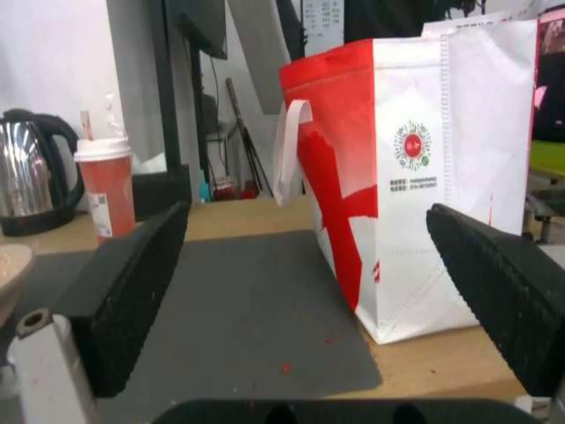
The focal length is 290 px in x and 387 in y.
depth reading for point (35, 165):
730 millimeters
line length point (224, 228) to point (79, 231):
390 millimeters
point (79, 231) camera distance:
748 millimeters
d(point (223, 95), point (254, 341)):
2868 millimeters
